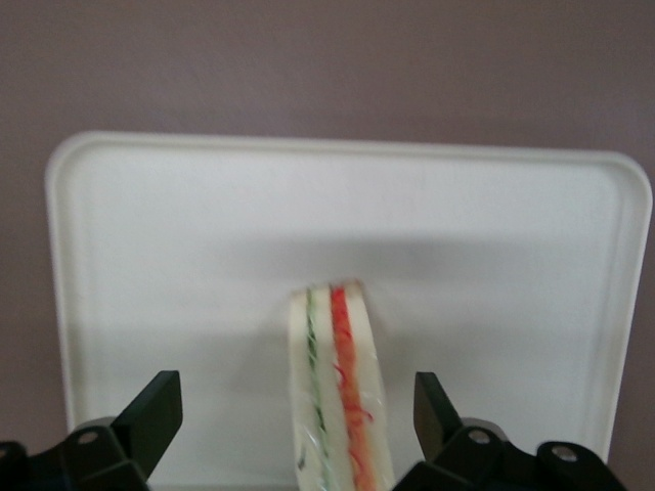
Q1. is the gripper right of the tray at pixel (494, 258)
(Y/N)
A1. N

Q2. Forward distance along the gripper's pointing direction, fingertips to the tray?
A2. 4.3 in

